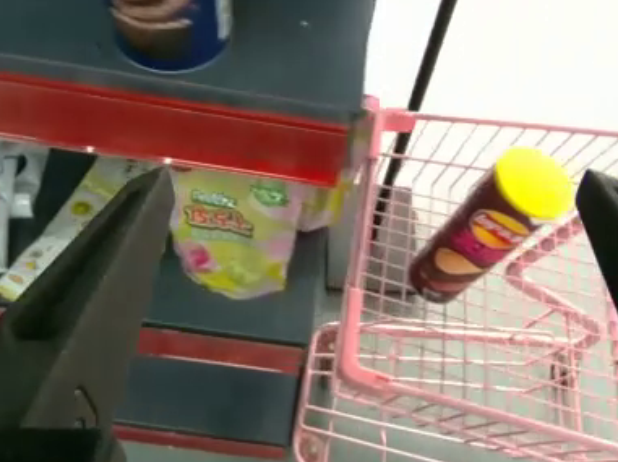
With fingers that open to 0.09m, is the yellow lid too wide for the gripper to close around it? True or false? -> False
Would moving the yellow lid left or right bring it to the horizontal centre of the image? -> Left
